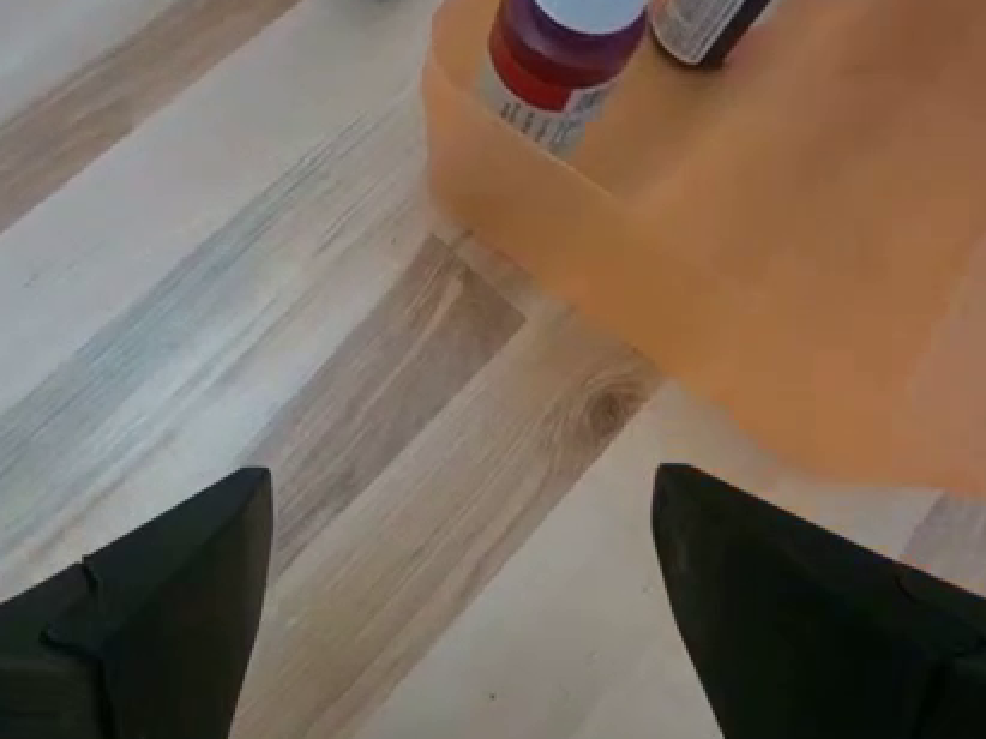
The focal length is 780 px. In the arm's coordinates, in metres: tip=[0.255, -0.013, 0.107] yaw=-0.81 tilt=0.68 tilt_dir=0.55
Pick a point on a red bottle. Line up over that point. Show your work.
Red bottle: pixel (567, 34)
Going straight down, the gripper lands at: (369, 565)
Gap right in the image ≈ 0.033 m
Gap up in the image ≈ 0.110 m
Image right, in the arm's axes = (cos(yaw), sin(yaw)) = (cos(-0.81), sin(-0.81)) = (0.689, -0.724)
Image up, in the arm's axes = (-sin(yaw), cos(yaw)) = (0.724, 0.689)
Move = gap right × image right + gap up × image up = 0.033 × (0.689, -0.724) + 0.110 × (0.724, 0.689) = (0.102, 0.052) m
Goal = tip + move = (0.255, -0.013) + (0.102, 0.052) = (0.357, 0.039) m
Distance to move = √(0.102² + 0.052²) = 0.114 m
Lined up to begin with (within 0.02 m)? 0.114 ≥ 0.02, so no
